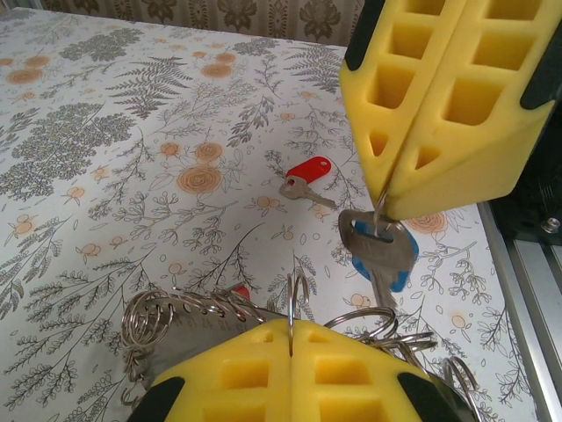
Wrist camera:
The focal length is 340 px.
Point column 535, row 61: more than 57 mm from the lens or not? (yes/no)
Answer:
yes
camera to the table at column 104, row 132 distance pls
Answer in millimetres. No need to be exact. Write 'skip' for anything that's not in the picture.
Answer:
357 mm
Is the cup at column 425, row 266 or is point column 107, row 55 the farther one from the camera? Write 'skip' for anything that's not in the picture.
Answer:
skip
